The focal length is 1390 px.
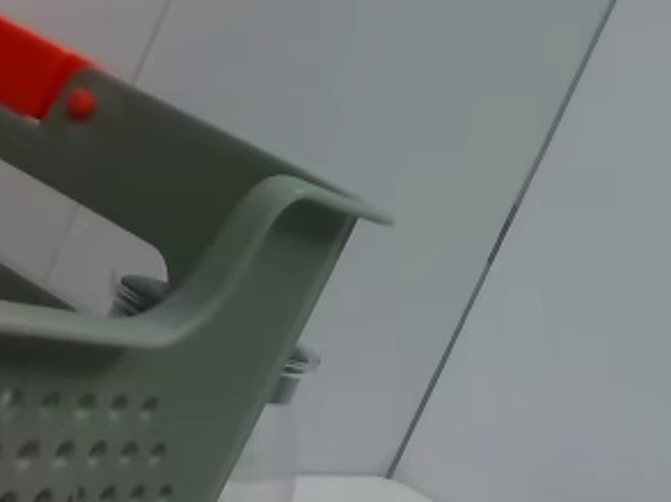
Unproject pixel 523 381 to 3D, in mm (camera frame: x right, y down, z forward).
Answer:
(124, 87, 914)

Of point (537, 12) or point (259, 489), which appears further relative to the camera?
point (537, 12)

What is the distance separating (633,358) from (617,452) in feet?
0.201

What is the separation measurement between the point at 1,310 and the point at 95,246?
0.402 meters

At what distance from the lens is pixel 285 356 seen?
0.323 m

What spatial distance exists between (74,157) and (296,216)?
133 mm

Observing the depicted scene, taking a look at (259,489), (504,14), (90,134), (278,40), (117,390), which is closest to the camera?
(117,390)

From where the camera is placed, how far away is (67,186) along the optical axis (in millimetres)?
405

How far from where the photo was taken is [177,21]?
608 millimetres

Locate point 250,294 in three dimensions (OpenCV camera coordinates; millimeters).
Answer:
(-18, 9, 295)

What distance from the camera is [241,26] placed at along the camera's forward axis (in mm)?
640

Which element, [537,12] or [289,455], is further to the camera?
[537,12]

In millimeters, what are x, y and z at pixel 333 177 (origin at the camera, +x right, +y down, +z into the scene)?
(-1, -39, 748)

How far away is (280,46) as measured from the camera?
0.668 meters

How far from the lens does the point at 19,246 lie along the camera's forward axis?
0.597m

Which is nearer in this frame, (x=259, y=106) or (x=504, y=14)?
(x=259, y=106)

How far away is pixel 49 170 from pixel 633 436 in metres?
0.558

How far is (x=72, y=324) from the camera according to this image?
24.4 centimetres

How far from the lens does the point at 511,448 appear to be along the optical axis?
2.992ft

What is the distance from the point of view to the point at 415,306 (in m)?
0.878

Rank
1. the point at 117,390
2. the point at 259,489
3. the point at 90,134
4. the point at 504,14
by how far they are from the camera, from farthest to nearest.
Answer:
the point at 504,14
the point at 259,489
the point at 90,134
the point at 117,390

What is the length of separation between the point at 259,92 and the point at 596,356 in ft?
1.097
